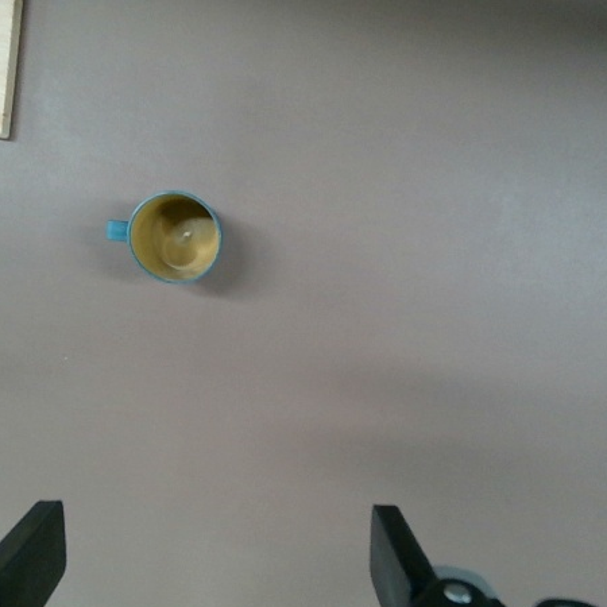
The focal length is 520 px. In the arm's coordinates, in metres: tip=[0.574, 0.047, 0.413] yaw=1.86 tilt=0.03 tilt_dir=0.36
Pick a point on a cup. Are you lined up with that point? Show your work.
Cup: at (170, 232)
Where the gripper would land: (242, 324)
Error right in the image ≈ -0.074 m
Error up in the image ≈ 0.098 m
Image right, in the arm's axes = (cos(yaw), sin(yaw)) = (cos(1.86), sin(1.86)) = (-0.285, 0.958)
Image up, in the arm's axes = (-sin(yaw), cos(yaw)) = (-0.958, -0.285)
Move = error right × image right + error up × image up = -0.074 × (-0.285, 0.958) + 0.098 × (-0.958, -0.285) = (-0.073, -0.099) m
Goal = tip + move = (0.574, 0.047) + (-0.073, -0.099) = (0.501, -0.052) m
Length of the move = √((-0.073)² + (-0.099)²) = 0.123 m
Lined up (within 0.02 m)? 0.123 ≥ 0.02, so no
